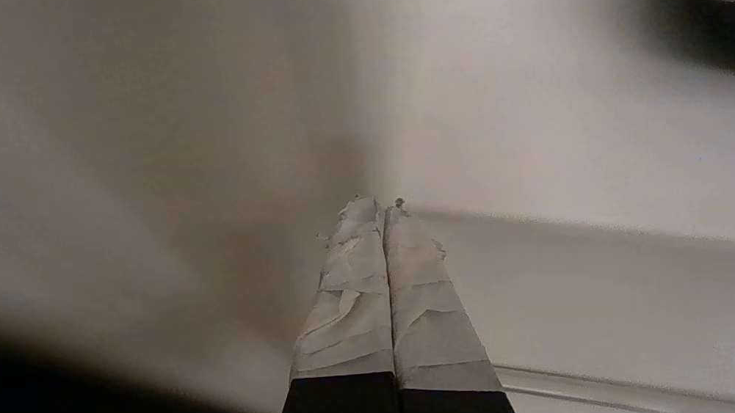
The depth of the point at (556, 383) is 0.71 m.
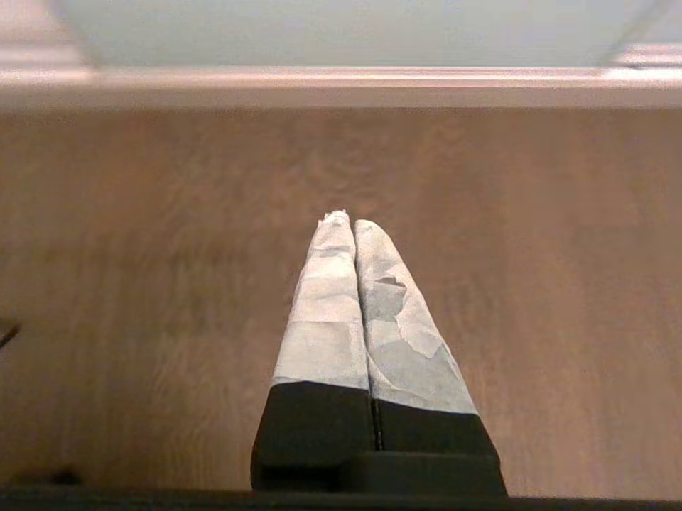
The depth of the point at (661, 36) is 0.74 m.
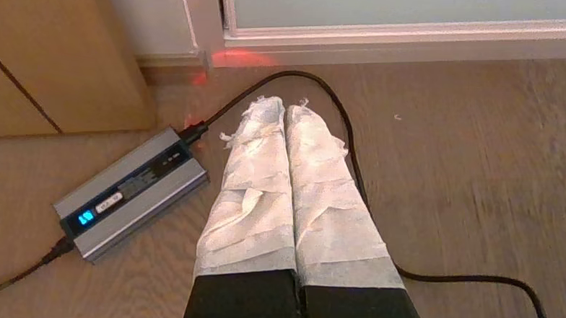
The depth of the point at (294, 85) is 0.83 m.
